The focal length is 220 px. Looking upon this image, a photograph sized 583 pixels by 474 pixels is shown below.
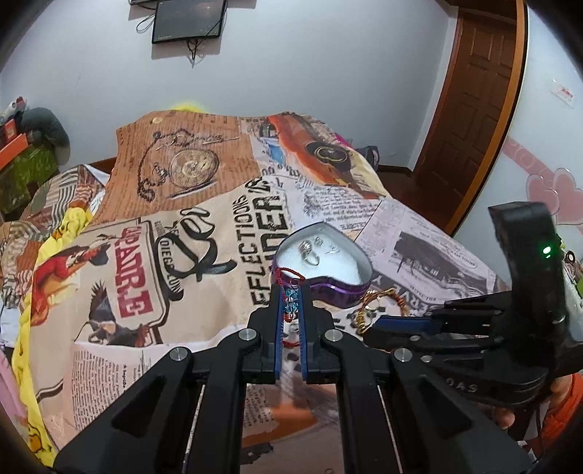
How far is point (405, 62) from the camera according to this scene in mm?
1215

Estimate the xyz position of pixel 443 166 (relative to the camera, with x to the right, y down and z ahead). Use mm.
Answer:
(1362, -613, 1612)

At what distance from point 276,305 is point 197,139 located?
57.6cm

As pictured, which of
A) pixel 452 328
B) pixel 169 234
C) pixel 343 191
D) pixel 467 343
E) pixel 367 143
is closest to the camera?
pixel 467 343

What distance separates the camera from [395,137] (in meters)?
1.752

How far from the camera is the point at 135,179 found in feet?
1.424

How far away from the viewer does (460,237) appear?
1.043m

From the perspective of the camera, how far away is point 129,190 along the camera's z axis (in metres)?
0.423

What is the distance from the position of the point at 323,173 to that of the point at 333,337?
23.79 inches

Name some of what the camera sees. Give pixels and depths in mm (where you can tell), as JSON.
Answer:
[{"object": "gold wire bangle", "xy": [379, 302]}, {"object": "yellow blanket", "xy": [26, 328]}, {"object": "purple heart-shaped tin", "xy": [329, 255], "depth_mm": 239}, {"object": "printed bedspread", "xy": [182, 255], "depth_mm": 253}, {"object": "wall screen", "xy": [190, 18]}, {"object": "brown door", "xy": [473, 91]}]

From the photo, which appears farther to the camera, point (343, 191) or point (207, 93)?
point (207, 93)

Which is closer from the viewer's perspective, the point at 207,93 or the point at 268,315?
the point at 268,315

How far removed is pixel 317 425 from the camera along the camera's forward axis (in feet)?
0.354

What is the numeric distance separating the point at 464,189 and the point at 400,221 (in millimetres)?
1711

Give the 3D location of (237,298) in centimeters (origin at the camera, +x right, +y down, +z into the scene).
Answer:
(-5.0, 5.8, 19.3)

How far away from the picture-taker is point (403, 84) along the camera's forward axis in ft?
4.499

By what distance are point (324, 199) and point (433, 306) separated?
0.227 m

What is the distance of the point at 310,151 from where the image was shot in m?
0.676
